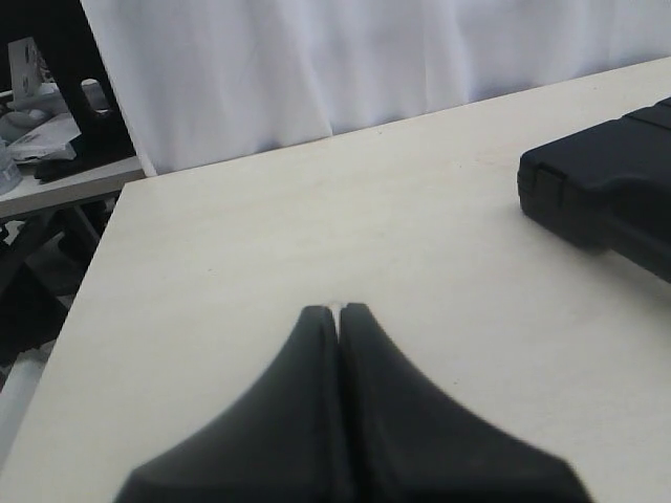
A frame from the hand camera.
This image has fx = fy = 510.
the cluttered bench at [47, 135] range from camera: 30 inches
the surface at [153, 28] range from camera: 22 inches
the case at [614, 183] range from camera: 14 inches
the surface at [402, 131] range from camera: 25 inches
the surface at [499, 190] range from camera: 19 inches
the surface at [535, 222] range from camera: 17 inches
